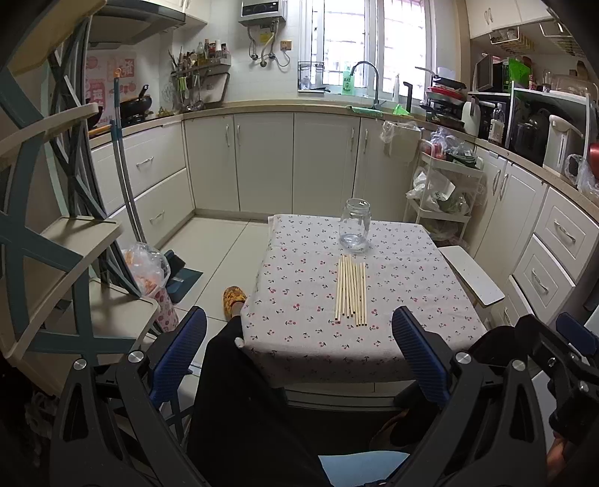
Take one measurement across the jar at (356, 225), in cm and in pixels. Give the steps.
True size ≈ 8.2 cm
Edges: (340, 223), (369, 227)
Size in pixels = √((369 − 340)² + (227 − 223)²) = 29 px
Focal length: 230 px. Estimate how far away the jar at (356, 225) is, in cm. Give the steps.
Depth = focal length × true size ÷ size in pixels = 230 × 8.2 ÷ 29 = 65.0 cm
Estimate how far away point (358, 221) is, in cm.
60.7
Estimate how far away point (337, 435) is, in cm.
53.5
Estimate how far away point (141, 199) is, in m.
1.04
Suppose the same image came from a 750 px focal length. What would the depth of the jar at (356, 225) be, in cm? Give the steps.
Depth = focal length × true size ÷ size in pixels = 750 × 8.2 ÷ 29 = 212.1 cm
